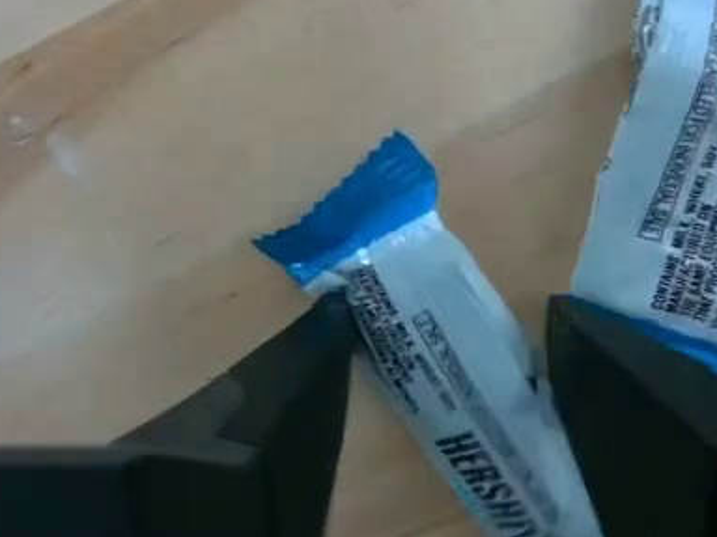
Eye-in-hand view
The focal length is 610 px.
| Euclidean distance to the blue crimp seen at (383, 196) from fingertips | 3cm |
